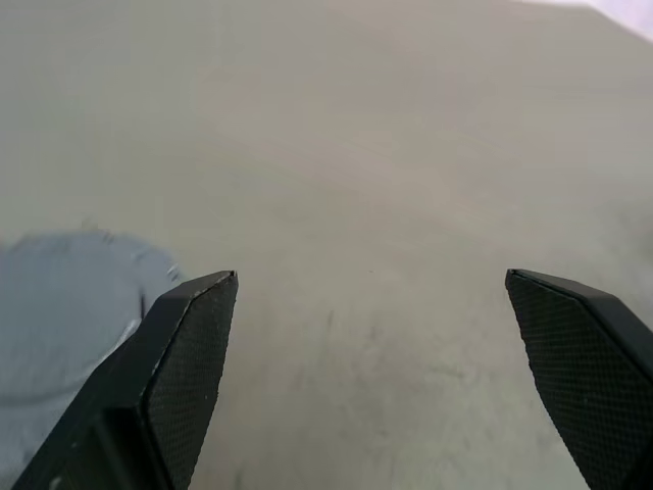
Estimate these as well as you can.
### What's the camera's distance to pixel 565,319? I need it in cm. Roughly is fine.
It's roughly 8 centimeters from the lens.

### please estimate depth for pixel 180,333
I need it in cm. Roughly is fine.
It's roughly 7 centimeters from the lens.

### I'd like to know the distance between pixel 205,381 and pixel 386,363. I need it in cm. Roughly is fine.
About 11 centimeters.

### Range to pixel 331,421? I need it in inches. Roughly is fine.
It's roughly 6 inches from the lens.

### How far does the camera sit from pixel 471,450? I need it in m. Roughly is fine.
0.15 meters.

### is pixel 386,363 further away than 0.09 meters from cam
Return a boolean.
True

